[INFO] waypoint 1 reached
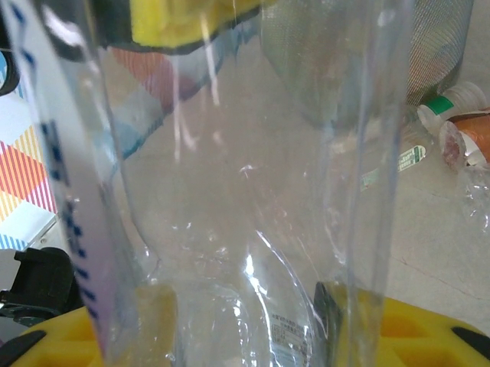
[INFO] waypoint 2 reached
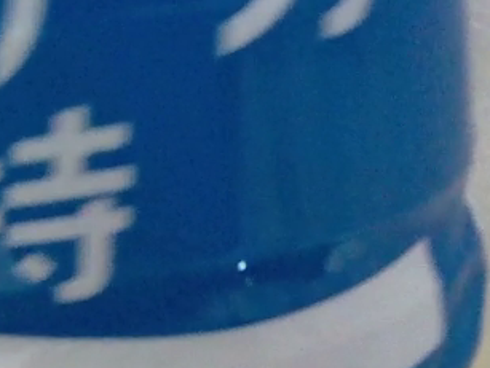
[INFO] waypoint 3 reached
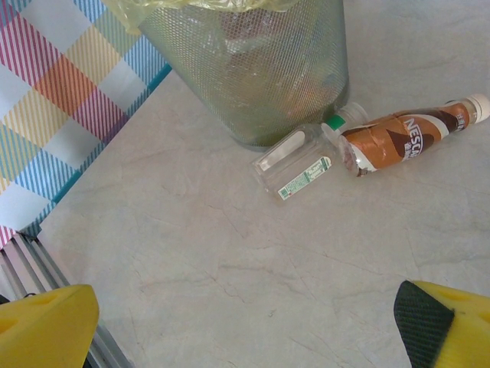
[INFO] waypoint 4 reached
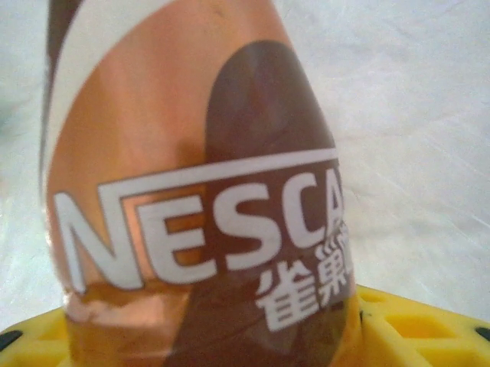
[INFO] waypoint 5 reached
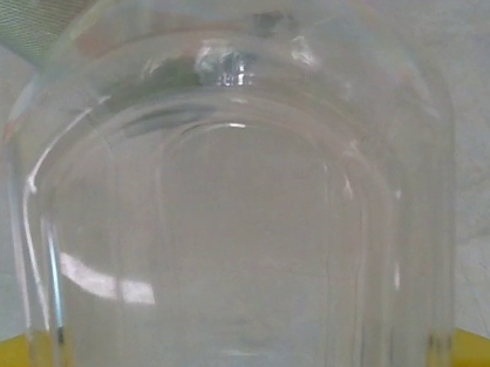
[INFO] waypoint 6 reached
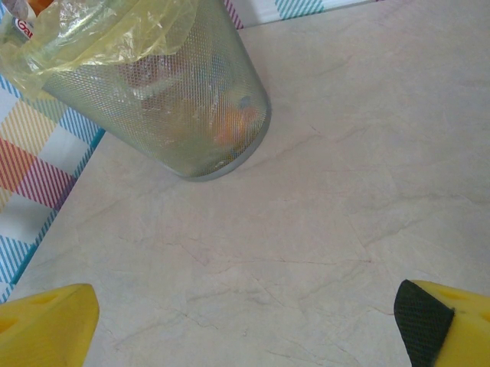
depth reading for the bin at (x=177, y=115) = 35.2 centimeters
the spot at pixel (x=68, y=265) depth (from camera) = 54.9 centimeters
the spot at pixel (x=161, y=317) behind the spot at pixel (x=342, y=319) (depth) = 10.2 centimeters
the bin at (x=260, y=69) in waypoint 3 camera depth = 31.8 centimeters
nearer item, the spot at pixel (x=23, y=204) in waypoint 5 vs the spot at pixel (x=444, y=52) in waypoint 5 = the spot at pixel (x=444, y=52) in waypoint 5
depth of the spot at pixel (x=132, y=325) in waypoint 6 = 42.2 centimeters
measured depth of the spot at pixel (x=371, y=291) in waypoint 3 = 31.5 centimeters
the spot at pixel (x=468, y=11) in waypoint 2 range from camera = 8.4 centimeters
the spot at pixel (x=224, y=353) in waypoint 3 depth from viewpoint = 34.6 centimeters
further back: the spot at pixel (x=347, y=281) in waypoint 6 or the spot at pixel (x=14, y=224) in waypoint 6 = the spot at pixel (x=14, y=224) in waypoint 6
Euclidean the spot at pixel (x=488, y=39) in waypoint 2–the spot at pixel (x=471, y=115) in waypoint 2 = 0.9 centimeters
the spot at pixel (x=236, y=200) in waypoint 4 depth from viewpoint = 5.0 centimeters
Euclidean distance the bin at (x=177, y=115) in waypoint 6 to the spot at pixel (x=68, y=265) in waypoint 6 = 38.9 centimeters
